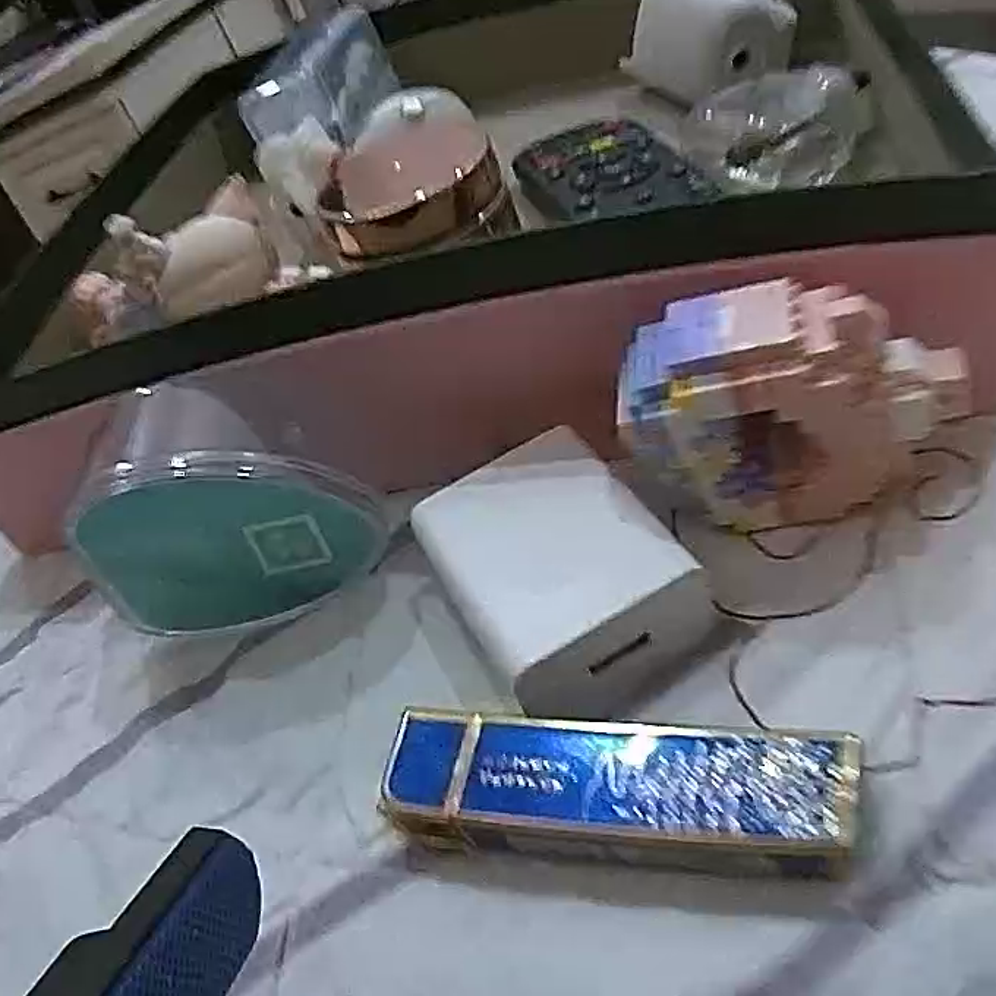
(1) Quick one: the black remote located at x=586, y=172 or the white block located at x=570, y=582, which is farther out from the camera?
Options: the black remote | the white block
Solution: the black remote
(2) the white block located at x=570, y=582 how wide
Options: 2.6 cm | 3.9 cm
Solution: 3.9 cm
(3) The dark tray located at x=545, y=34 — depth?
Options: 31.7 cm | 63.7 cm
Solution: 31.7 cm
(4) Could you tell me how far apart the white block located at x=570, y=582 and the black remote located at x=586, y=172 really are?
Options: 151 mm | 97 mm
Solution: 151 mm
